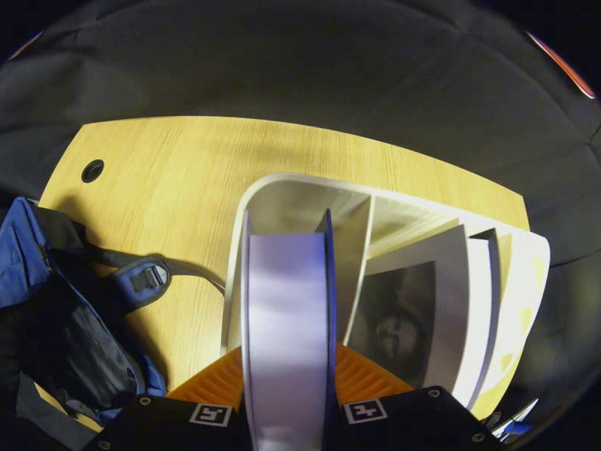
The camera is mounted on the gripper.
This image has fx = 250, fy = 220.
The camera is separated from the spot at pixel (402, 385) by 7.8 cm.
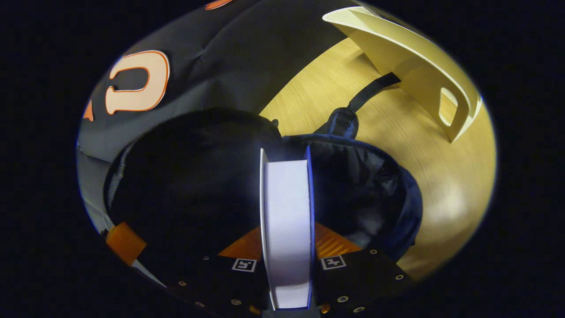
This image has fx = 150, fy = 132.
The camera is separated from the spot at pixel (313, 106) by 34.3 cm.
